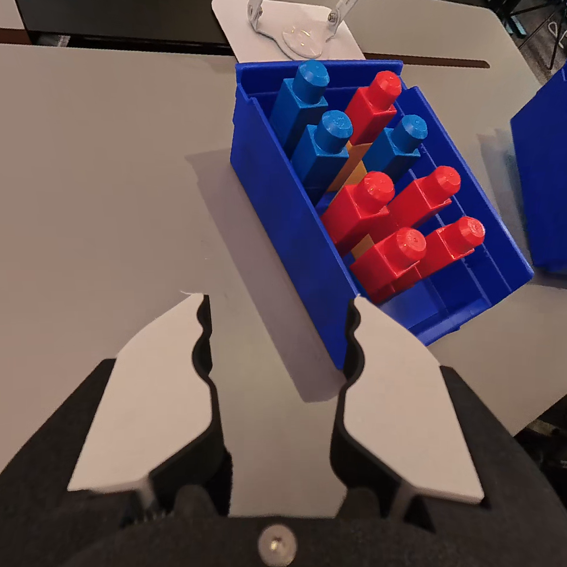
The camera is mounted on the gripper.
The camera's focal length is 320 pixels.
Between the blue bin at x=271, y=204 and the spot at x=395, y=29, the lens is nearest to the blue bin at x=271, y=204.
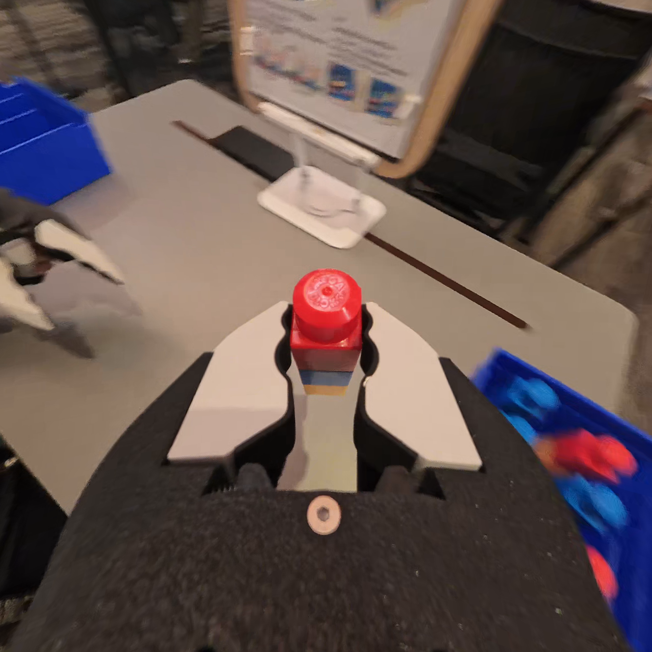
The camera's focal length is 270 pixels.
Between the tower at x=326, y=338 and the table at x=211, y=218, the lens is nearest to the tower.
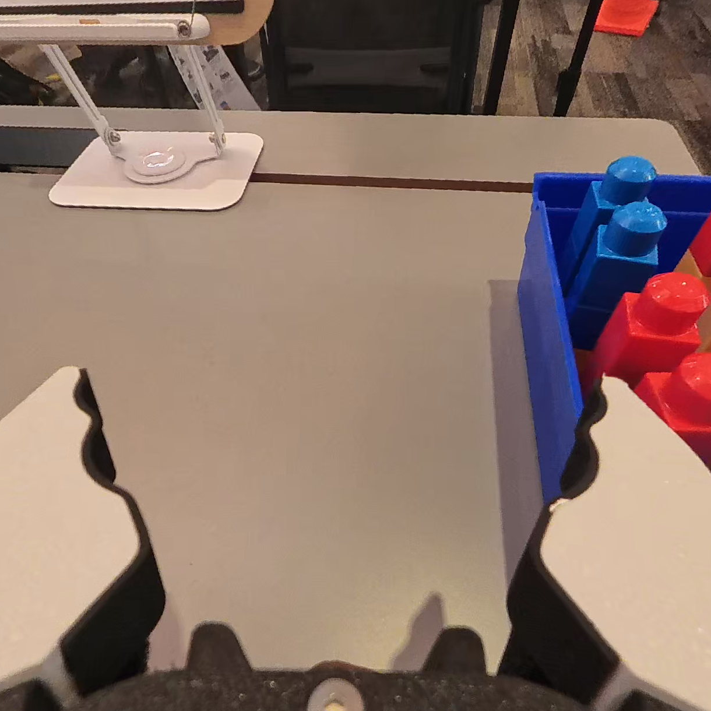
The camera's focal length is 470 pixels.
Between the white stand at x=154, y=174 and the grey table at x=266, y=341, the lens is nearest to the grey table.
